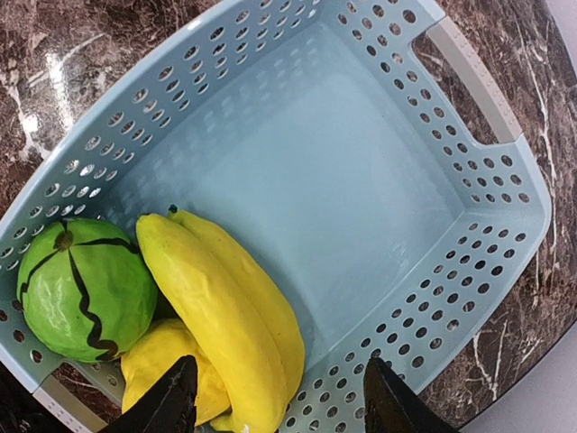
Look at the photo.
In the pointing direction, the distance still to close between the jaws and the light-blue perforated plastic basket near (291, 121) is 5.7 inches.
Centering the tool tip on the light-blue perforated plastic basket calls for a sideways translation of 0.3 inches right.
